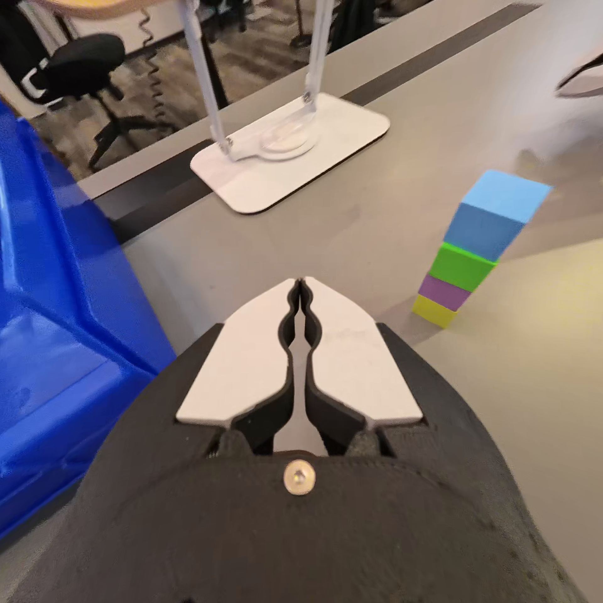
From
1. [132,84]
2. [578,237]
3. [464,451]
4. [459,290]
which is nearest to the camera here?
[464,451]

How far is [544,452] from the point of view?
140 millimetres

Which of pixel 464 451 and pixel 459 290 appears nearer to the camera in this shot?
pixel 464 451

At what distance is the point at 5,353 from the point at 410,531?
32.3cm

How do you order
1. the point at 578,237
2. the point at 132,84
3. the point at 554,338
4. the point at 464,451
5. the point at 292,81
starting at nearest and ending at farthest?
the point at 464,451
the point at 554,338
the point at 578,237
the point at 292,81
the point at 132,84

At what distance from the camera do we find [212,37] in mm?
2923

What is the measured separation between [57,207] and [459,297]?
24.2 centimetres

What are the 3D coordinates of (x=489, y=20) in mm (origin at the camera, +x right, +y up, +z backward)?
(311, 464, -418)

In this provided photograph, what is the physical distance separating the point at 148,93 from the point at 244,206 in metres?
3.260

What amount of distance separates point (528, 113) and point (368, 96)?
7.59 inches

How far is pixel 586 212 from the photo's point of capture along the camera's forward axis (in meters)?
0.210

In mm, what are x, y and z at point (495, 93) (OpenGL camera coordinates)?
(241, 259, -315)

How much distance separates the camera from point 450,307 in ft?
0.522

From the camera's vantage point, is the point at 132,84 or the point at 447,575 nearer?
the point at 447,575

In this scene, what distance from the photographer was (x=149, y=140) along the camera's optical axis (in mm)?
1954

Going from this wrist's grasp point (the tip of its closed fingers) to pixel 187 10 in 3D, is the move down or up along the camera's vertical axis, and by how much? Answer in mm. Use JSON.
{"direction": "up", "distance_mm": 203}

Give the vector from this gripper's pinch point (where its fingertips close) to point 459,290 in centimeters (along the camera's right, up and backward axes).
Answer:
(9.0, -0.4, -0.1)

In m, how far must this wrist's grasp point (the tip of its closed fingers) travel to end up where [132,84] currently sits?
3.839

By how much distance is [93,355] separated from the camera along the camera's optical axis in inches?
7.92

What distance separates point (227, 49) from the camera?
2756mm

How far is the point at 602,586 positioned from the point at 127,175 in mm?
541

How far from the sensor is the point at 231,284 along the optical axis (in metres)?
0.231

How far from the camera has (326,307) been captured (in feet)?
0.338

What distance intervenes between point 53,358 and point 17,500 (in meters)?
0.112

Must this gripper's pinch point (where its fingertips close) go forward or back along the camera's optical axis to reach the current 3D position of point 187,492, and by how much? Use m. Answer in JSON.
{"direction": "back", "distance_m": 0.096}

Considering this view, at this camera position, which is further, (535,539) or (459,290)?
(459,290)

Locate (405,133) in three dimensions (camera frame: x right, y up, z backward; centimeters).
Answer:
(12.4, 20.0, -30.2)
